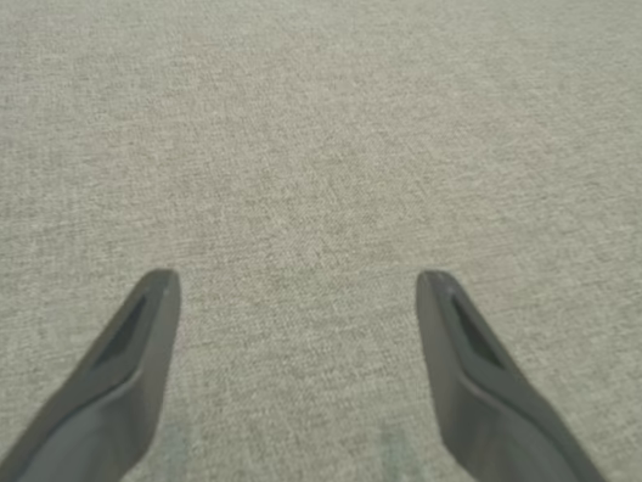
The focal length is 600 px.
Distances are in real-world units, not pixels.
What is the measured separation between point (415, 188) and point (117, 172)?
0.092 metres

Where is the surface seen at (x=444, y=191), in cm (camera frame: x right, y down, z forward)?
(3.8, -1.5, 18.8)

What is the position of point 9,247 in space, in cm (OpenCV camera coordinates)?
(-8.3, 0.2, 15.3)

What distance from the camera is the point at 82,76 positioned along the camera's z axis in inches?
8.68

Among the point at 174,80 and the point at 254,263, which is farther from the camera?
the point at 174,80

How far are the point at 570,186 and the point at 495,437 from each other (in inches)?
5.59

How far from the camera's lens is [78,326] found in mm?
138

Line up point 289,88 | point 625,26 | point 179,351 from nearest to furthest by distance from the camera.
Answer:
1. point 179,351
2. point 289,88
3. point 625,26

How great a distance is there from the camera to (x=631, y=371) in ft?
0.486

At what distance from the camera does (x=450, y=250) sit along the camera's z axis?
0.170 meters

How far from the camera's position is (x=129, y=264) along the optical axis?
0.153 m

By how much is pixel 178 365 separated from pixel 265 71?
0.139 metres

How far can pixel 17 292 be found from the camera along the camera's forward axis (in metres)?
0.143

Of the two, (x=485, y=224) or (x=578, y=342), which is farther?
(x=485, y=224)

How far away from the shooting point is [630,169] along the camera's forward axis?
0.681 ft

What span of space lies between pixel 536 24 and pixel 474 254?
0.590 feet

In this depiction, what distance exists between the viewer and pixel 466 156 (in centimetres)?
20.3

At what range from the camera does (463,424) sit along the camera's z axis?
80 millimetres

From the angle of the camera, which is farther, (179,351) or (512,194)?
(512,194)

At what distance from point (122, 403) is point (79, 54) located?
0.199 meters

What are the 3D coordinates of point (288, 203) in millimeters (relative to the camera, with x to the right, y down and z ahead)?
(-10, -11, 176)

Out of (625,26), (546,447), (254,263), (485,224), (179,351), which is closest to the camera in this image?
(546,447)
